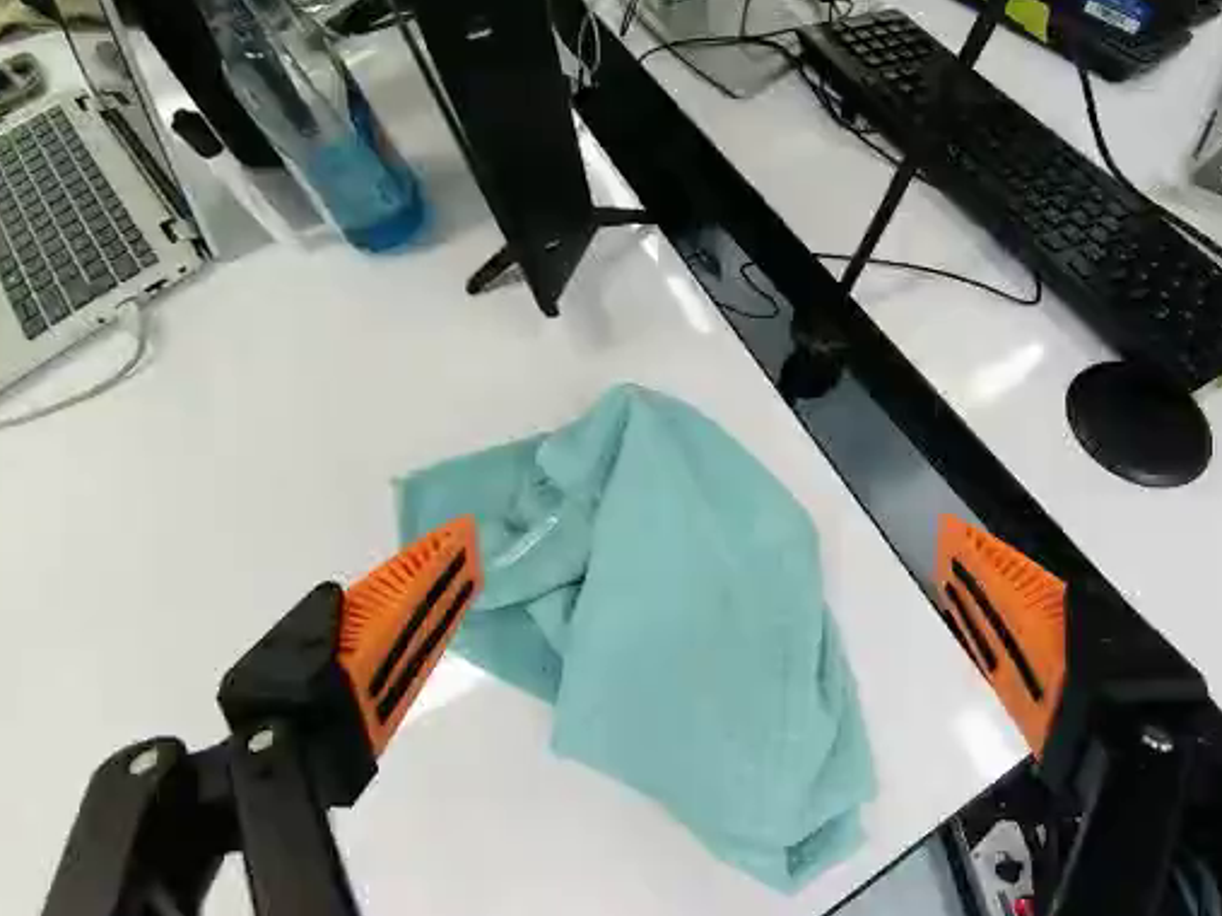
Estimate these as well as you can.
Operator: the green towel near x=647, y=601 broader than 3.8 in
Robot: yes
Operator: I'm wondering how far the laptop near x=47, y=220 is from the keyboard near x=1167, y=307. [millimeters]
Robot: It's about 855 mm.
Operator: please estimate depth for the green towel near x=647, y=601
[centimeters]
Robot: 30.6 cm.
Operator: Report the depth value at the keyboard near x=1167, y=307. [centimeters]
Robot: 38.8 cm.
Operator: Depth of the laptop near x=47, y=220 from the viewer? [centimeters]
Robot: Depth: 45.2 cm.
